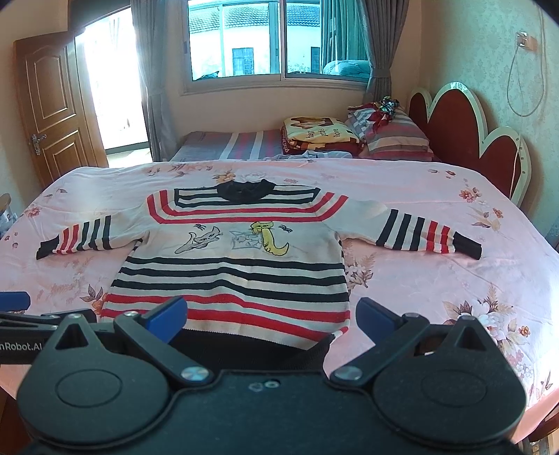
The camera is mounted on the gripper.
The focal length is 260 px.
[request] How far is the spot at pixel (137,383) away from the spot at pixel (314,33) (feet)? Format: JSON
[reply] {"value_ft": 12.6}
[request] Judge whether the spot at pixel (275,97) lies more than 10ft away from the camera. Format: JSON
[reply] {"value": false}
[request] Tell me the distance between the camera and the spot at pixel (111,79). Report lengths in feet. Format: JSON
[reply] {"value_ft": 8.2}
[request] Pick the nearer of the spot at pixel (404,338) and the spot at pixel (314,33). Format: JSON
[reply] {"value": "spot at pixel (404,338)"}
[request] camera-to-spot at pixel (257,124) minus camera-to-spot at pixel (137,383) (feet)? Format: JSON
[reply] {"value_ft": 6.7}
[request] what's the real distance the spot at pixel (257,124) to the spot at pixel (404,338)
Report lengths in feet. Format: JSON
[reply] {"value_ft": 7.5}
[request] Range to the spot at pixel (164,84) (feet)? Format: JSON
[reply] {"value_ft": 6.0}
